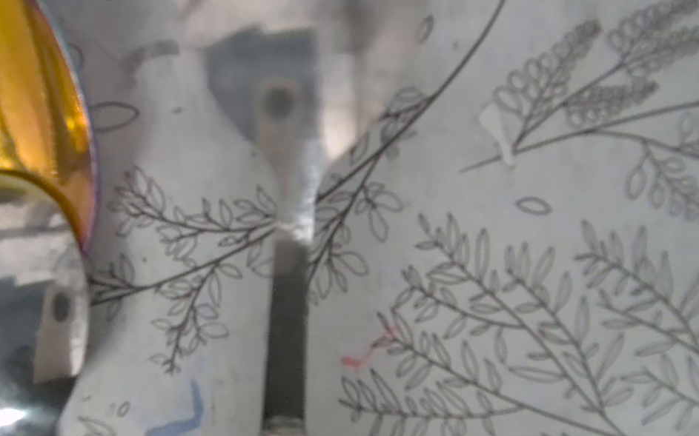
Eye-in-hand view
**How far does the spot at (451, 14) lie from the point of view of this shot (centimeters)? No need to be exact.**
Approx. 9 centimetres.

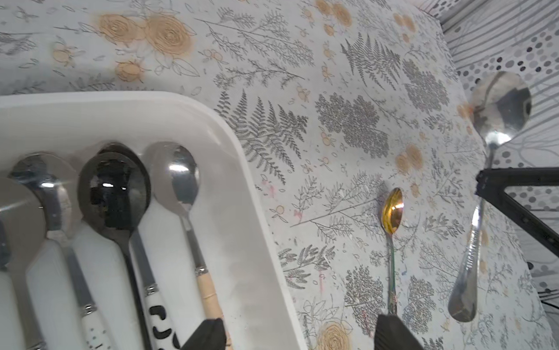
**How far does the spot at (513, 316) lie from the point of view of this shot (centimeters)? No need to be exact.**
Approx. 46 centimetres.

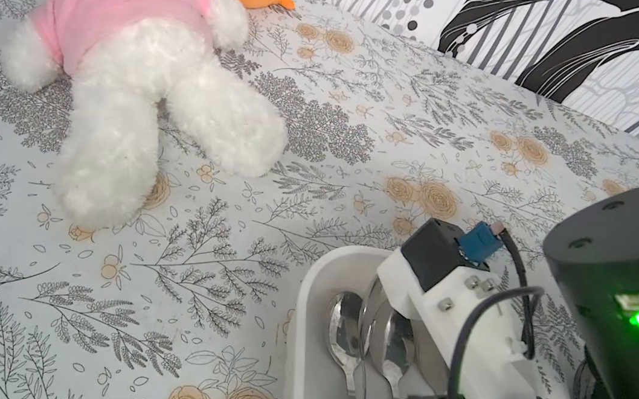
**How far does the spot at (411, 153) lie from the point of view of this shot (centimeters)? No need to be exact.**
Approx. 44 centimetres.

